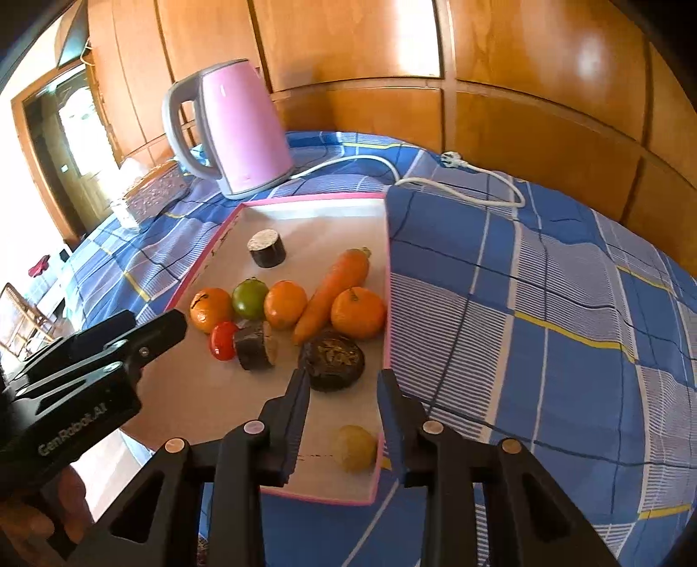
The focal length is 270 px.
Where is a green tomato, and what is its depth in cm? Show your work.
Pixel: (249, 298)
Endpoints: (246, 319), (252, 277)
Size in pixels = sqrt((252 - 246)^2 + (319 - 277)^2) = 42 px
Physical size ≈ 3.4 cm
Depth = focal length * physical size / size in pixels = 270 * 3.4 / 42 = 21.9 cm
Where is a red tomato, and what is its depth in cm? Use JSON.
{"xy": [223, 340], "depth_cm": 18.5}
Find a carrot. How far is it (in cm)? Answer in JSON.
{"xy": [336, 290], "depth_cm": 20.2}
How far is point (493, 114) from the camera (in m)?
0.305
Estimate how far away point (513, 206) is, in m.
0.281
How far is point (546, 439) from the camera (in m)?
0.124
